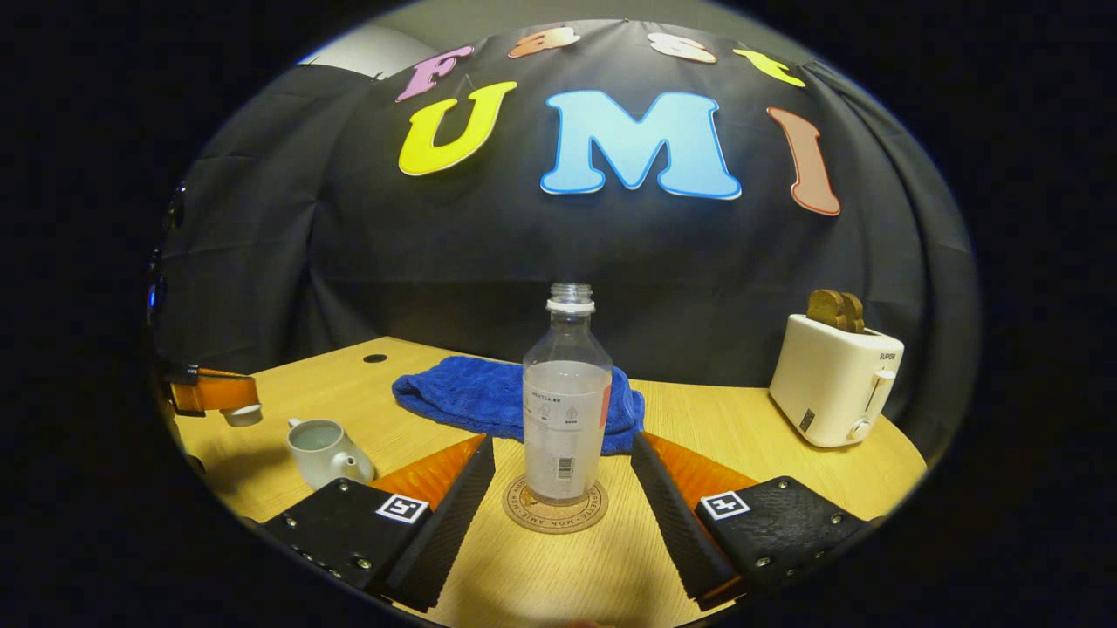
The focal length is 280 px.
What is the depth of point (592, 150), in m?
0.428
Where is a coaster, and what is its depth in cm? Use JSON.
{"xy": [552, 520], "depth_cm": 17.7}
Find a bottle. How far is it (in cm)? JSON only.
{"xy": [568, 363], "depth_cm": 16.6}
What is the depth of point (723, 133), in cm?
34.2
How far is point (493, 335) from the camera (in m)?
0.582
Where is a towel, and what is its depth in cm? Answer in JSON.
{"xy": [467, 393], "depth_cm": 35.8}
